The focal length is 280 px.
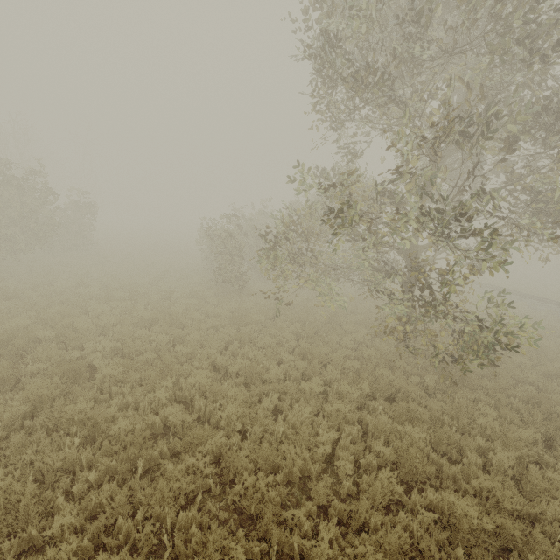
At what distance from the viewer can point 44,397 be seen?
5941mm

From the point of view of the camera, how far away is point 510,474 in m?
5.68

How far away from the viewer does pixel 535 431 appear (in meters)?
7.18

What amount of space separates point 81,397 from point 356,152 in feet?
30.9

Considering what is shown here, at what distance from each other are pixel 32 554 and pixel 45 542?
0.21 meters

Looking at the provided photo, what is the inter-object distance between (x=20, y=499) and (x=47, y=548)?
1.14 metres

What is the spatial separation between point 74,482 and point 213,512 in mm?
2476

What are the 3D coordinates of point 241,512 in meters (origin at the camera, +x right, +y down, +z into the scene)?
(-0.65, 3.87, 4.66)

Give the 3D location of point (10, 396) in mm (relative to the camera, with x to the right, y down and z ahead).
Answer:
(-6032, 2619, 6277)

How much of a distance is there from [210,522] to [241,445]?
4.56ft

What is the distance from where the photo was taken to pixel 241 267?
52.3 feet

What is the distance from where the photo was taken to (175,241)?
34281mm

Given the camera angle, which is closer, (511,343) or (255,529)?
(255,529)

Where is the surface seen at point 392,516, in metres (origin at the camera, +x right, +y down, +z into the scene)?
(1.82, 3.83, 4.53)

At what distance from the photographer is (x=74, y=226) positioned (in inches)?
816

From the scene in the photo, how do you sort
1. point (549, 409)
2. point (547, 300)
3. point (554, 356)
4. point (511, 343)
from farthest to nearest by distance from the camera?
point (547, 300)
point (554, 356)
point (549, 409)
point (511, 343)

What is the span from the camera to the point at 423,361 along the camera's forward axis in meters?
10.2

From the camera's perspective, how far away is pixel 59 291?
12.7 metres

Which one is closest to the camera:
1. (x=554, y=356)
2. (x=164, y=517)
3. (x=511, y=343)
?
(x=164, y=517)

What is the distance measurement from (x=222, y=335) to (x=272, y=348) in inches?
76.4

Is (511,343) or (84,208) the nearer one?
(511,343)

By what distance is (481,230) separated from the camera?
5.24 m

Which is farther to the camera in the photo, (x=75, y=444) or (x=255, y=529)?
(x=75, y=444)
